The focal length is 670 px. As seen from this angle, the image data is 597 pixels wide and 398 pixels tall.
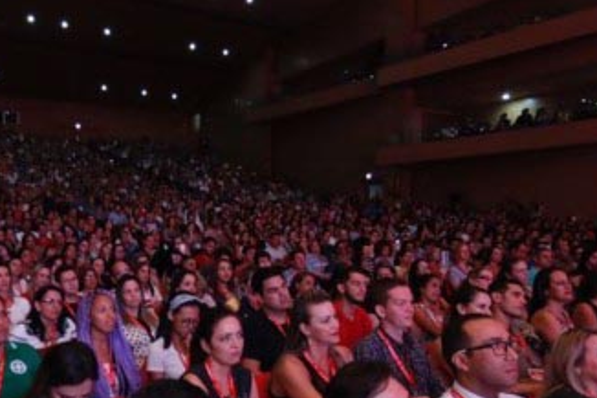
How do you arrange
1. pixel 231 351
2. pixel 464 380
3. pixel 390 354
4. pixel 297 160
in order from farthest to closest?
pixel 297 160, pixel 390 354, pixel 231 351, pixel 464 380

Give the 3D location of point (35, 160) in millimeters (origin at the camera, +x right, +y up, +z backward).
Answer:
(-8514, 1290, -20924)

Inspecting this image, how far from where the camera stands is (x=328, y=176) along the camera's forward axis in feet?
76.3

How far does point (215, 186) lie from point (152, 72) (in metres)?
6.80

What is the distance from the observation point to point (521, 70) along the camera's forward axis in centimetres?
1732

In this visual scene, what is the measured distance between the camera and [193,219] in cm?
1495

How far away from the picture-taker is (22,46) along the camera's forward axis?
75.5 ft

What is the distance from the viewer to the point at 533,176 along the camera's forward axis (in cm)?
1764

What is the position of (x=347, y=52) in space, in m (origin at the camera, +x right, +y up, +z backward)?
(1.38, 4.59, -22.62)

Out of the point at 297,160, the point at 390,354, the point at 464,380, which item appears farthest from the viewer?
the point at 297,160

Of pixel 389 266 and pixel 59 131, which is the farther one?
pixel 59 131

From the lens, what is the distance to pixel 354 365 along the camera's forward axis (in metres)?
2.14

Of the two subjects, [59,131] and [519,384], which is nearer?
[519,384]

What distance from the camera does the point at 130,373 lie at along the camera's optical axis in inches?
162

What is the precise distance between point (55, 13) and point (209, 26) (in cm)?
530

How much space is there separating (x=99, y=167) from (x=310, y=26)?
8.64 meters

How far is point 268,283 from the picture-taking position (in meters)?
4.74

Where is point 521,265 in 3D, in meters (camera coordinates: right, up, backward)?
(2.18, -0.69, -7.31)

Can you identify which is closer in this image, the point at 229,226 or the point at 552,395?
the point at 552,395

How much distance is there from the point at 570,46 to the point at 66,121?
58.4 ft

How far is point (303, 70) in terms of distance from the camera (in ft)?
81.0

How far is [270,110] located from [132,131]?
258 inches

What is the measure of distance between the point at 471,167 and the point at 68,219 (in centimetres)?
1106
